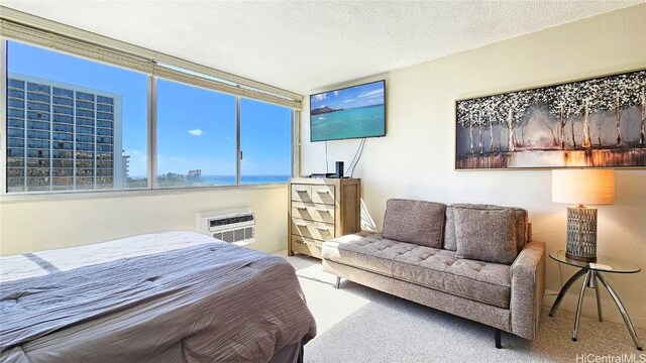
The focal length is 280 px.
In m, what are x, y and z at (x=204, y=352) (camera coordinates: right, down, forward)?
(-0.45, 0.64, 1.05)

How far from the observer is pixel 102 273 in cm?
135

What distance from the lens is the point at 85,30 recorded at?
94.0 inches

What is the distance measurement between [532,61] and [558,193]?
1.23 m

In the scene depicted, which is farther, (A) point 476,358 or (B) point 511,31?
(B) point 511,31

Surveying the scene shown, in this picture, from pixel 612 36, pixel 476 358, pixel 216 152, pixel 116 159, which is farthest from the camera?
pixel 216 152

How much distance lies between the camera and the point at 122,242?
1925 millimetres

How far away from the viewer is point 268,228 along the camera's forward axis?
3.91 m

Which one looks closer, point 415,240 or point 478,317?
point 478,317

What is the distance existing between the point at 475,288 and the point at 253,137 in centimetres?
318

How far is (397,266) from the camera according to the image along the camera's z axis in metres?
2.30

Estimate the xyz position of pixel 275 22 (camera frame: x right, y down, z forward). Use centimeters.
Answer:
(-39, -128, 226)

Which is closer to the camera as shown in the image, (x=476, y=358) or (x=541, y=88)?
(x=476, y=358)

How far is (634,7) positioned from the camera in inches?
82.0

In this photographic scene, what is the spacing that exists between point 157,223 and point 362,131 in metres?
2.55

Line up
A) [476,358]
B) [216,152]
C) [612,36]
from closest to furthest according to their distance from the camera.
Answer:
[476,358]
[612,36]
[216,152]

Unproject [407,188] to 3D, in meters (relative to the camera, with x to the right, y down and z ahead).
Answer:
(0.99, 0.08, 3.29)

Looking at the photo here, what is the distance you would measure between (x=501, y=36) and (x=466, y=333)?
99.4 inches

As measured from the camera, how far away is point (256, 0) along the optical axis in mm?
1971

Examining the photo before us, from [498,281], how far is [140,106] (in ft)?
11.3

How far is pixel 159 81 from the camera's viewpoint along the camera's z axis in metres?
2.95

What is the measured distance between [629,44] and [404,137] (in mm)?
1868

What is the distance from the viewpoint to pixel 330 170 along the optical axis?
13.2 ft
